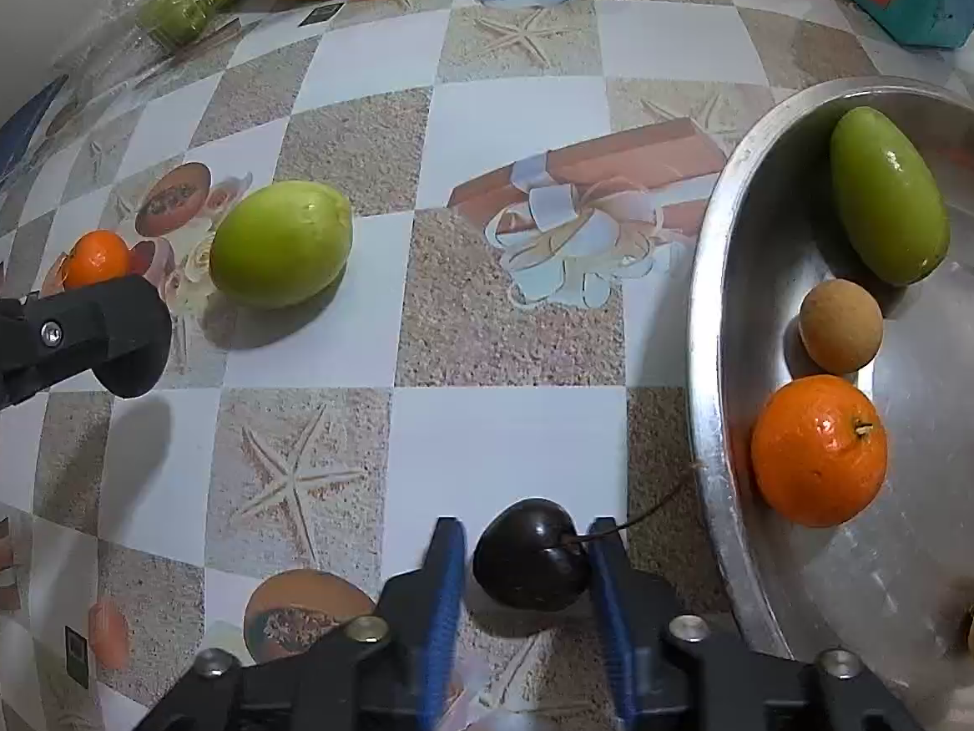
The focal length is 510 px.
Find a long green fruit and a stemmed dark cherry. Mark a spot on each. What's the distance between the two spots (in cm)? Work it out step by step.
Long green fruit: pixel (890, 208), depth ≈ 11.0 cm
Stemmed dark cherry: pixel (533, 556), depth ≈ 11.4 cm
Difference across the image ≈ 13.7 cm
Depth difference = 11.4 - 11.0 = 0.4 cm
Distance = √(difference across the image² + depth difference²) = √(13.7² + 0.4²) = 13.7 cm
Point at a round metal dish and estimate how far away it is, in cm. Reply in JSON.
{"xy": [715, 296], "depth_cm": 10.8}
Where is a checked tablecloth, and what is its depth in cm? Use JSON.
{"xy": [490, 120], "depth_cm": 16.7}
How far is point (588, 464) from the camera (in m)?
0.135
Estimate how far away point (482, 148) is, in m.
0.164
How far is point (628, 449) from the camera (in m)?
0.135
